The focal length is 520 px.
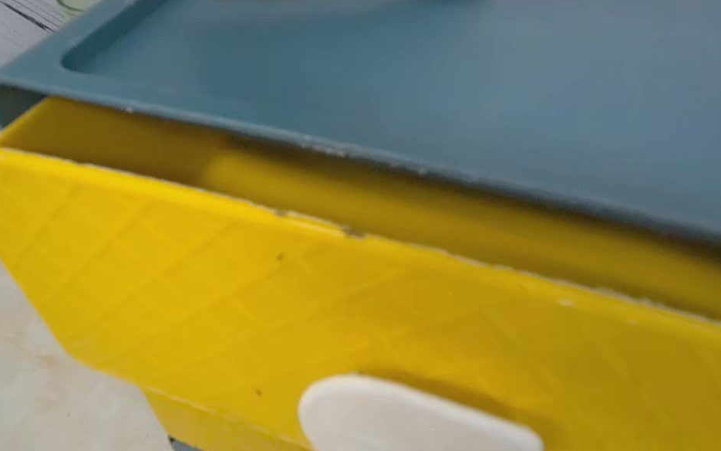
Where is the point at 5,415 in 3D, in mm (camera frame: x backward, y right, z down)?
(-288, -195, 95)

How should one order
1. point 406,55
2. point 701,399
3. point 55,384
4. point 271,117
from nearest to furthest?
point 701,399, point 271,117, point 406,55, point 55,384

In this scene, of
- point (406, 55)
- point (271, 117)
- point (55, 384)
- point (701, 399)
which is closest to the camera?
point (701, 399)

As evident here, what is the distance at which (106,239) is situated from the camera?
0.303 feet

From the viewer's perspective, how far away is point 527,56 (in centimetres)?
11.4

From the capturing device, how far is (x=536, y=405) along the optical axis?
3.18 inches

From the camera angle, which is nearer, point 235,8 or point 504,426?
point 504,426

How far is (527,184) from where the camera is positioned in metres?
0.081

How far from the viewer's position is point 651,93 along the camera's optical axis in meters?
0.105

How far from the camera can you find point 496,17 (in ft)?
0.406

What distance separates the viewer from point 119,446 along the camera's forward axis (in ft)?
0.911

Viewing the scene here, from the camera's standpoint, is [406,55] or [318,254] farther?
[406,55]

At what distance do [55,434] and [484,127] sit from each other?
0.944 ft

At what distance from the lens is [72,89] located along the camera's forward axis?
98mm

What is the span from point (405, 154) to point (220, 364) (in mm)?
55

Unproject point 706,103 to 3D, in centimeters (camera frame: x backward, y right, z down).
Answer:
(-10.3, 6.8, -2.3)

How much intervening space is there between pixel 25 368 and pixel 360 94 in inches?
11.78

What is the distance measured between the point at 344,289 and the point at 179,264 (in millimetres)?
31

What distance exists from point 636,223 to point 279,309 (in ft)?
0.184

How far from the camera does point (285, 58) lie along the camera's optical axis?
11.0 cm

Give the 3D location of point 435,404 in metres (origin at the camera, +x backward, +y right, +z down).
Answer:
(-0.085, 0.012, 0.026)

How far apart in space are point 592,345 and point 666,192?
2.6 centimetres

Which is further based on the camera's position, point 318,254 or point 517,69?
point 517,69
